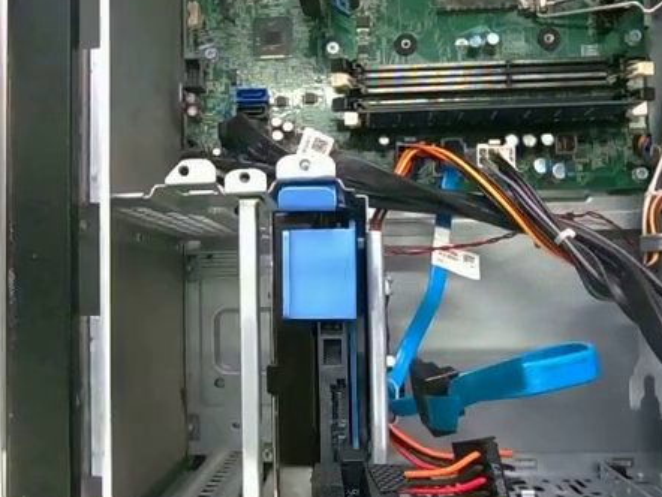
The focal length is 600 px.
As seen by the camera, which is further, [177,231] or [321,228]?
[177,231]

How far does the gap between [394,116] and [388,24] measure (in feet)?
0.199

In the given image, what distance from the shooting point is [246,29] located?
322mm

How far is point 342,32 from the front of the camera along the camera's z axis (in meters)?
0.321

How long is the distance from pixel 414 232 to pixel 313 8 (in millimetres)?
125

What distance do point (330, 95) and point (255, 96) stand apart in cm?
4.0

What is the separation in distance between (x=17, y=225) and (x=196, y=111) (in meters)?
0.168

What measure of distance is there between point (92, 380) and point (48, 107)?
7.7cm

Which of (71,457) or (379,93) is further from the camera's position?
(379,93)

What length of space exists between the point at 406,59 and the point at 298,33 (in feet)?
0.195

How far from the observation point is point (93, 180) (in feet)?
0.543

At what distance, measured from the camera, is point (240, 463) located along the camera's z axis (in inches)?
11.04

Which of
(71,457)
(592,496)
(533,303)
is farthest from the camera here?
(533,303)

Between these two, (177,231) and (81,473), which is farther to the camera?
(177,231)

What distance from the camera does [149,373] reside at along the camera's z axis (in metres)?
0.251

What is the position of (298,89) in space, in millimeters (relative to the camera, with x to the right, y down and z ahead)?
(-17, -85, 319)

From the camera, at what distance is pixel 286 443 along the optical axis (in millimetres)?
174

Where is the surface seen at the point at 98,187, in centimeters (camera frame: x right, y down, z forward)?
(-6.5, -1.7, 16.6)

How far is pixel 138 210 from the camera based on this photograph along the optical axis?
0.203 m

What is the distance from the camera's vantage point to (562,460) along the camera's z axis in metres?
0.315

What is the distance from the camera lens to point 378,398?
179 mm

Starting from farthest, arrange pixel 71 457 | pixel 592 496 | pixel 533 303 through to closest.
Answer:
pixel 533 303, pixel 592 496, pixel 71 457

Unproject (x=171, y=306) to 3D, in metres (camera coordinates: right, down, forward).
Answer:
(-0.081, 0.029, 0.298)
